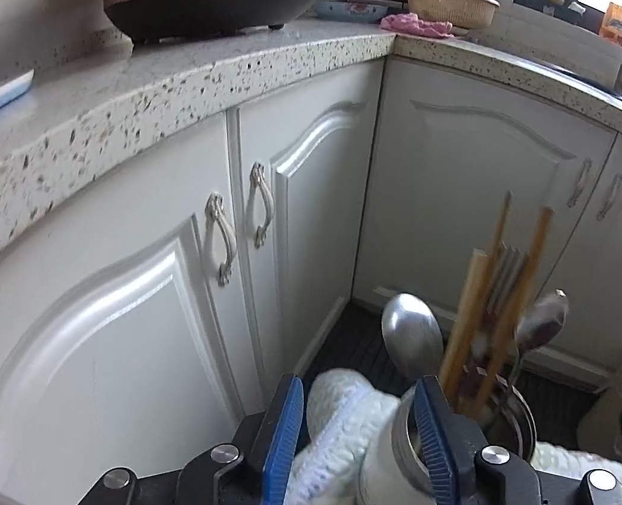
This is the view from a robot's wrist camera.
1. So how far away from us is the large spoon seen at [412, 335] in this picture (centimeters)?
19.3
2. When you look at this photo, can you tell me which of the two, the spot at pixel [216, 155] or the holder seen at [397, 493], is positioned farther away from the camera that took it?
spot at pixel [216, 155]
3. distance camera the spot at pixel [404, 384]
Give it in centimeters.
86.8
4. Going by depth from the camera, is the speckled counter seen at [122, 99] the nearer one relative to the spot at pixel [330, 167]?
yep
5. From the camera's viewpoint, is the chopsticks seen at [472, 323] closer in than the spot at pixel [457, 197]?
yep
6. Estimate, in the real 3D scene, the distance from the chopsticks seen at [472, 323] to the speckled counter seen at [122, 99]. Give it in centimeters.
23.9
